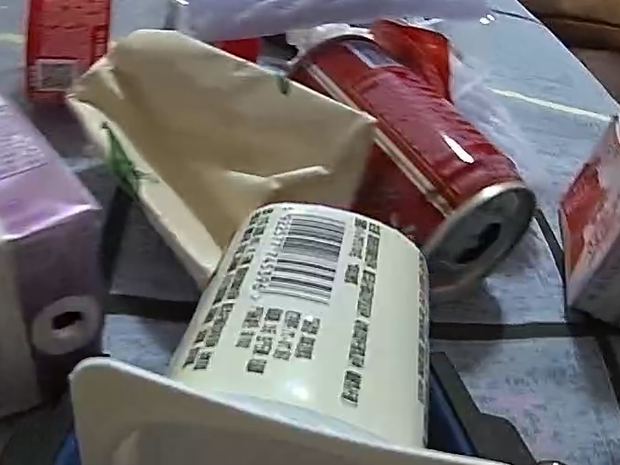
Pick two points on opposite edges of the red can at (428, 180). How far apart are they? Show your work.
Actual size ≈ 9.5 cm
Opposite edges: (307, 51), (503, 259)
Size in the image = √((503 - 307)² + (259 - 51)²) = 286 px
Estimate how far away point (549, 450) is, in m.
0.13
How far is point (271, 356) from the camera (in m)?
0.08
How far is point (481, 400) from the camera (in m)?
0.14
